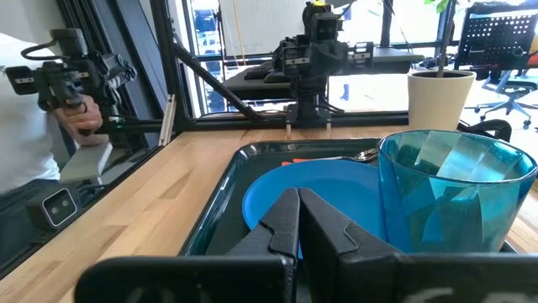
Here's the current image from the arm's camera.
[INFO] forward gap from fingertips along the gripper's pointing direction to the cup at pixel (x=455, y=194) (cm): 3.5
[INFO] lateral move to align with the cup at pixel (x=455, y=194) (cm): 8.8 to the right
